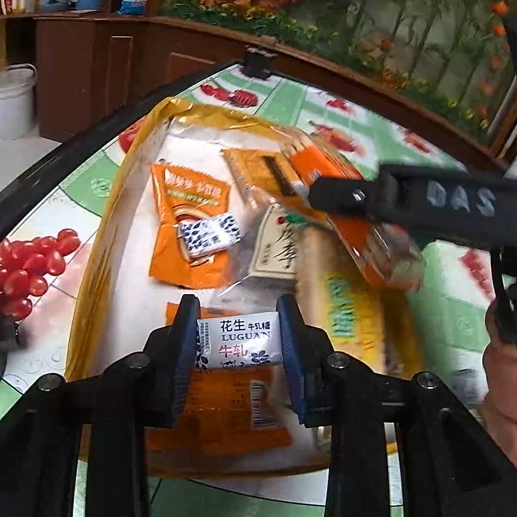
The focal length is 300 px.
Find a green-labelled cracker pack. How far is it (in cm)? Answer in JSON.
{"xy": [343, 311], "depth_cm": 13.8}
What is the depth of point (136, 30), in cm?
112.7
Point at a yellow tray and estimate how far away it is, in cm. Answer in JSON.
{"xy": [90, 285], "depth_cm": 12.4}
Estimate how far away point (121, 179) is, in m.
0.172
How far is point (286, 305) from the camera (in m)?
0.110
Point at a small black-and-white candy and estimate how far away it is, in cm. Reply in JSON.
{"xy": [210, 235], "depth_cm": 18.5}
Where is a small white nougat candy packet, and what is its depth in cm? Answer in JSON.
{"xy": [238, 342], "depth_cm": 11.1}
